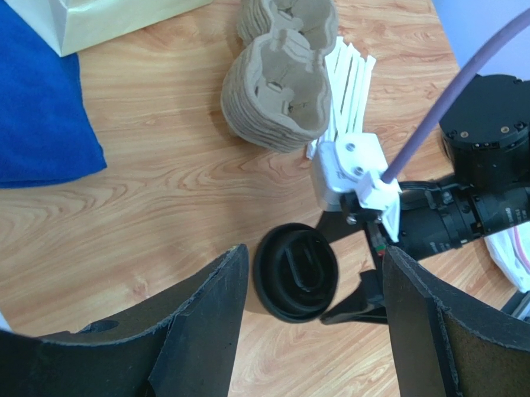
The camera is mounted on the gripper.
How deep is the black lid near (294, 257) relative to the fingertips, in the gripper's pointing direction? Estimated 3.9 inches.
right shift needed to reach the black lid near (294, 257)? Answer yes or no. no
